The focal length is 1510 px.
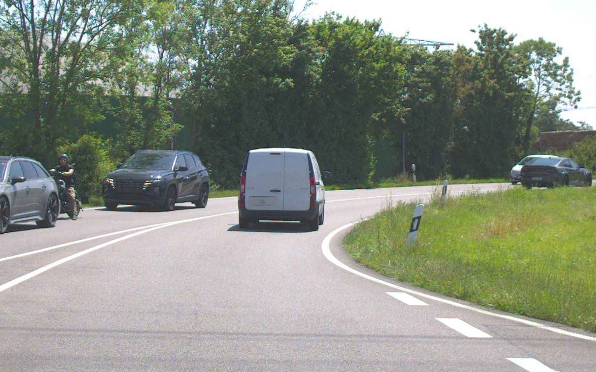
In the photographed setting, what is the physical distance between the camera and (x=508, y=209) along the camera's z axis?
154ft

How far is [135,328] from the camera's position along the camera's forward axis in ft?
44.4

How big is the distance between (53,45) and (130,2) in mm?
3444

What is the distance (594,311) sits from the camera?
1521cm

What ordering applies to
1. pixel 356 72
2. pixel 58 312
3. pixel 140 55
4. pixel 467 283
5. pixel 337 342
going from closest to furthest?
1. pixel 337 342
2. pixel 58 312
3. pixel 467 283
4. pixel 140 55
5. pixel 356 72

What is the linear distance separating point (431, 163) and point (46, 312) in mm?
61517

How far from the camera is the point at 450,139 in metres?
76.1

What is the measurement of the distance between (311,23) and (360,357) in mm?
51147

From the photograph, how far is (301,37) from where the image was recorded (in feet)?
205

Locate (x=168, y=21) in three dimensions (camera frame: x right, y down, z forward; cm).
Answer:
(-411, -519, 4775)

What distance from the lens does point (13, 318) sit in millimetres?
14045

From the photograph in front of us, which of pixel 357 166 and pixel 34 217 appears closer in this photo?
pixel 34 217

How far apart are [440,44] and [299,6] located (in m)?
14.7

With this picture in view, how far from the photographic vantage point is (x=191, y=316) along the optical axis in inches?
580

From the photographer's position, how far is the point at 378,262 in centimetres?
2343

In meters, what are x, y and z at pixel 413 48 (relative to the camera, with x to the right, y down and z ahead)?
(5.07, -6.00, 66.20)

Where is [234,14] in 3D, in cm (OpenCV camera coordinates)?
(-240, -644, 5697)

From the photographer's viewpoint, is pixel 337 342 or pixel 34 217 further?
pixel 34 217

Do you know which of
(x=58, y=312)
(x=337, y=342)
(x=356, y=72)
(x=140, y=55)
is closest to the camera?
(x=337, y=342)

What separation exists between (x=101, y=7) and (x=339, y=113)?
20.2 m

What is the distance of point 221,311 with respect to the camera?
15.3 m

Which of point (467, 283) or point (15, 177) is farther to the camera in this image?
point (15, 177)

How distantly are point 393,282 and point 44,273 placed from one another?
4.55 meters
